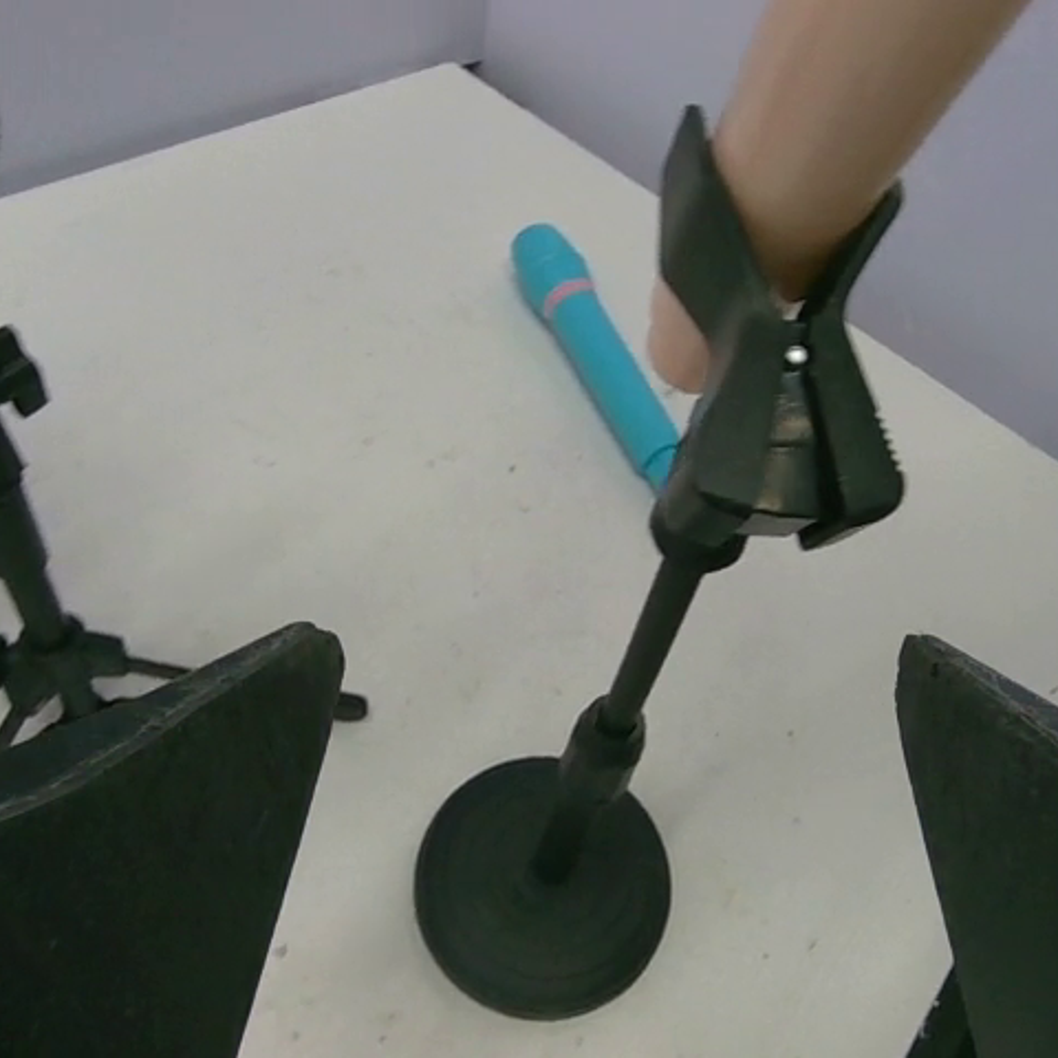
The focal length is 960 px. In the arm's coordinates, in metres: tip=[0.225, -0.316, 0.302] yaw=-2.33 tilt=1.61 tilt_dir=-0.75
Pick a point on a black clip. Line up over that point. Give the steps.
Black clip: pixel (783, 472)
Spot straight below the gripper: below the picture
Gap right in the picture ≈ 0.026 m
Gap up in the picture ≈ 0.031 m
Picture right, in the arm's axes = (cos(yaw), sin(yaw)) = (cos(-2.33), sin(-2.33)) = (-0.688, -0.725)
Picture up, in the arm's axes = (-sin(yaw), cos(yaw)) = (0.725, -0.688)
Move = gap right * picture right + gap up * picture up = 0.026 * (-0.688, -0.725) + 0.031 * (0.725, -0.688) = (0.005, -0.040) m
New position = tip + move = (0.225, -0.316) + (0.005, -0.040) = (0.230, -0.356) m
Length of the move = sqrt(0.005^2 + (-0.040)^2) = 0.040 m
Lined up to begin with (within 0.02 m)? 0.040 >= 0.02, so no
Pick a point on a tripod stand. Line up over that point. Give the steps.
Tripod stand: pixel (543, 860)
Spot straight below the gripper: below the picture
Gap right in the picture ≈ 0.029 m
Gap up in the picture ≈ 0.071 m
Picture right, in the arm's axes = (cos(yaw), sin(yaw)) = (cos(-2.33), sin(-2.33)) = (-0.688, -0.725)
Picture up, in the arm's axes = (-sin(yaw), cos(yaw)) = (0.725, -0.688)
Move = gap right * picture right + gap up * picture up = 0.029 * (-0.688, -0.725) + 0.071 * (0.725, -0.688) = (0.032, -0.070) m
New position = tip + move = (0.225, -0.316) + (0.032, -0.070) = (0.257, -0.386) m
Length of the move = sqrt(0.032^2 + (-0.070)^2) = 0.077 m
Lined up to begin with (within 0.02 m)? 0.077 >= 0.02, so no
